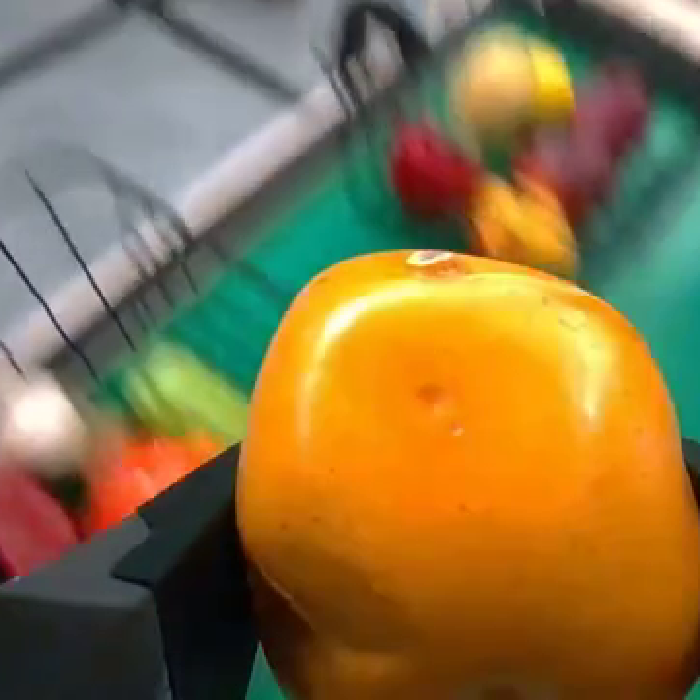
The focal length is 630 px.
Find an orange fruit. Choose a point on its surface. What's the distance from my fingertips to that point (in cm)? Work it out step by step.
Where the fingertips would meet: pixel (464, 467), depth ≈ 11.0 cm
Orange fruit: pixel (473, 485), depth ≈ 6.7 cm
Forward = object depth − fingertip depth = 6.7 − 11.0 = -4.3 cm
Right of the fingertips ≈ -0.3 cm
Down from the fingertips ≈ -0.5 cm
Straight-line distance = √(forward² + right² + down²) = √((-4.3)² + (-0.3)² + (-0.5)²) = 4.3 cm
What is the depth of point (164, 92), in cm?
161.2
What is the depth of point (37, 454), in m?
0.299
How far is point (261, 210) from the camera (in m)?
0.438
